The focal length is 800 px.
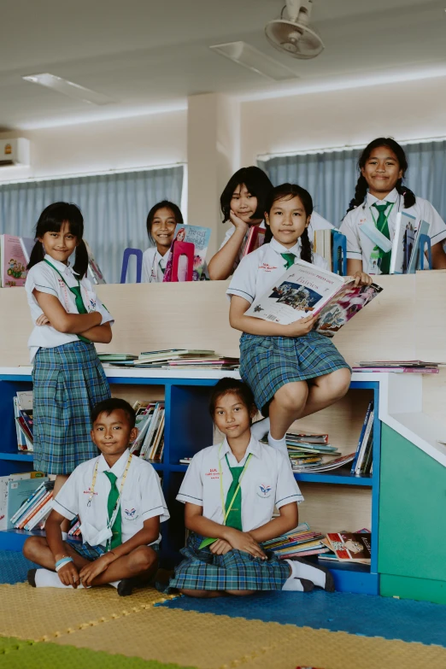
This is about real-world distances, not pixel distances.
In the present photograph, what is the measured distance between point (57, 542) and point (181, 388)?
2.19 ft

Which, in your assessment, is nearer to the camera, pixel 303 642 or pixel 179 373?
pixel 303 642

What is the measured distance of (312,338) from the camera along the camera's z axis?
7.99 ft

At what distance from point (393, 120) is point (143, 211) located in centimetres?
216

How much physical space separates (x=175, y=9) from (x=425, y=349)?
9.79ft

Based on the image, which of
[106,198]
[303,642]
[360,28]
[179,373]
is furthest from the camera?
[106,198]

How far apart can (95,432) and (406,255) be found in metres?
1.17

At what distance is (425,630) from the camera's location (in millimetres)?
1940

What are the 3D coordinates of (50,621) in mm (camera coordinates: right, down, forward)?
(-424, 707, 1968)

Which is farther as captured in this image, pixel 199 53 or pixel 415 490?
pixel 199 53

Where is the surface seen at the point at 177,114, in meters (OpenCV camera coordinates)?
(-0.38, -1.80, 6.55)

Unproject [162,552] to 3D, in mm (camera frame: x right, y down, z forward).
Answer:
(-199, 719, 2635)

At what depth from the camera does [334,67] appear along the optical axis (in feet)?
18.4

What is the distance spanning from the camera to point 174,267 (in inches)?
121

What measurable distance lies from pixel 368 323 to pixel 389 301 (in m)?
0.10

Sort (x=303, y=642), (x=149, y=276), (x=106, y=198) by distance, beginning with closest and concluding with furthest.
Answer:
(x=303, y=642)
(x=149, y=276)
(x=106, y=198)

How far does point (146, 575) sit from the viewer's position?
2295 millimetres

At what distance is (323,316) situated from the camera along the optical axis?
2.38 meters

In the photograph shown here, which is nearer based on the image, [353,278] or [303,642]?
[303,642]

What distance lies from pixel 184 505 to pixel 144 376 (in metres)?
0.46

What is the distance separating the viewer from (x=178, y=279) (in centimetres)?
307

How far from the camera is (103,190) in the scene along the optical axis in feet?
22.5

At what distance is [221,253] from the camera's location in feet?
9.66
